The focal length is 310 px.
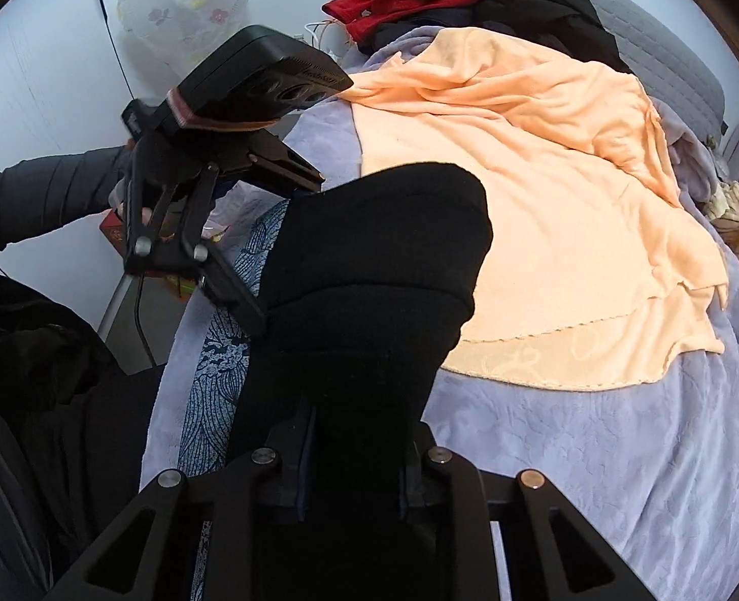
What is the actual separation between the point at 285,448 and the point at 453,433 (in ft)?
0.425

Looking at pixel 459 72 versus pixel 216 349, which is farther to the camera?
pixel 459 72

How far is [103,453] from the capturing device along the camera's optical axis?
0.207 meters

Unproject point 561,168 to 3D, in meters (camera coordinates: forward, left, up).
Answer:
(0.334, -0.260, 0.180)

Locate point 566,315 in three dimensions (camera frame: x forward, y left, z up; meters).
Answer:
(0.223, -0.165, -0.011)

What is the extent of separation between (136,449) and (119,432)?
0.108ft

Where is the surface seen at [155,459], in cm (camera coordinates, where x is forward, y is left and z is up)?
(17.3, 16.3, -12.1)

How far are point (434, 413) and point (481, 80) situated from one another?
436 millimetres

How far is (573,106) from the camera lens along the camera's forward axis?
0.318m

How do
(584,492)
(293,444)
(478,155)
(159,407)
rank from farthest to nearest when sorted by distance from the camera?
(478,155)
(159,407)
(584,492)
(293,444)

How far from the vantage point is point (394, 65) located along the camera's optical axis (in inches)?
13.93

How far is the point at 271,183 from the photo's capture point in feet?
0.659

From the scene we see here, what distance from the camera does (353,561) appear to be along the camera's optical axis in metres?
0.090

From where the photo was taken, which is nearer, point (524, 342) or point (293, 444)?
point (293, 444)

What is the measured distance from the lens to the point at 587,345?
20.8 cm

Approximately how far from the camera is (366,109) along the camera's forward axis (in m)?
0.379

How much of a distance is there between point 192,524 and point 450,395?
0.168m

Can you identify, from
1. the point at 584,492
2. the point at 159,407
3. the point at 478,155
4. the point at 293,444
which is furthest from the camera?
the point at 478,155

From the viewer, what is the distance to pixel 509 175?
0.318m

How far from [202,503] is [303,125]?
0.408 m

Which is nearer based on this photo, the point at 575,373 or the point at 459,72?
the point at 575,373

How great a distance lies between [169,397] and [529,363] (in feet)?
0.911

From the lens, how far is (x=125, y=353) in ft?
3.067
